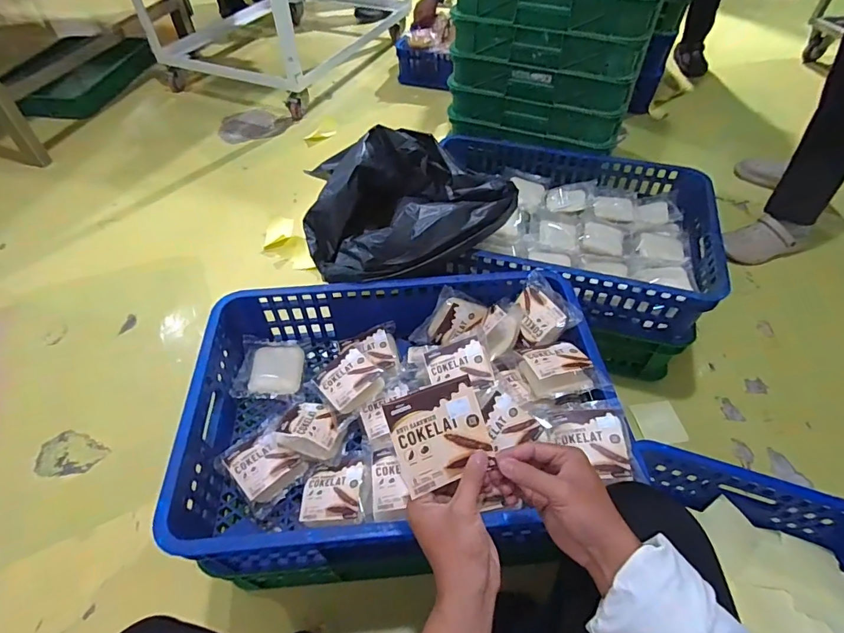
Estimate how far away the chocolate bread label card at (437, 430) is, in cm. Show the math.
Endpoints: (421, 388), (453, 483)
True span ≈ 9.4 cm
Span in pixels = √((453 - 421)² + (483 - 388)²) = 100 px
Focal length ≈ 450 px
Depth = focal length × true span / span in pixels = 450 × 9.4 / 100 = 42.3 cm
